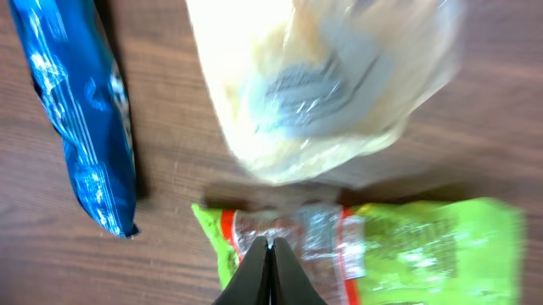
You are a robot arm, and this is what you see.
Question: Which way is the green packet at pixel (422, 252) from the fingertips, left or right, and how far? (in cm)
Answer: I'd say 8.9 cm to the right.

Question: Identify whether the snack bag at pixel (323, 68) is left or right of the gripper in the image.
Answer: Right, judging by the image.

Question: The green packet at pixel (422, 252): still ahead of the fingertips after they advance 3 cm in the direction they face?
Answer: yes

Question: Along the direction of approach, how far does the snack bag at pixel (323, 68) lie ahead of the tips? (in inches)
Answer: 3.0 in ahead.

